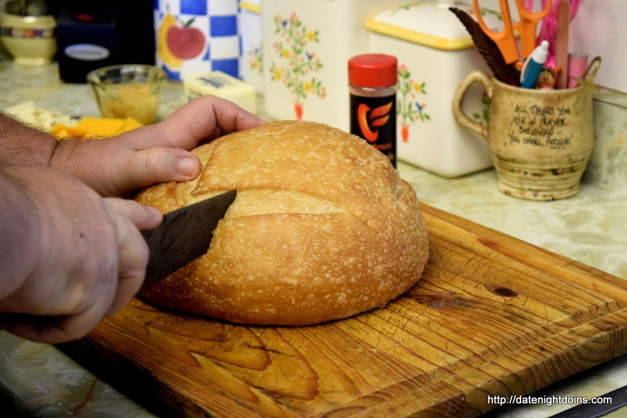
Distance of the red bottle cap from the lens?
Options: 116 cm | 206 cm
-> 116 cm
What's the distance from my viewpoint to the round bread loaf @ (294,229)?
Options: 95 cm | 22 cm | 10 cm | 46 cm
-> 95 cm
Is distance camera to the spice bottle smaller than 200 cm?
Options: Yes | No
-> Yes
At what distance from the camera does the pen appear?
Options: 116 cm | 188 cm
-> 116 cm
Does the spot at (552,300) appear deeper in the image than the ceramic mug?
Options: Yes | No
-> No
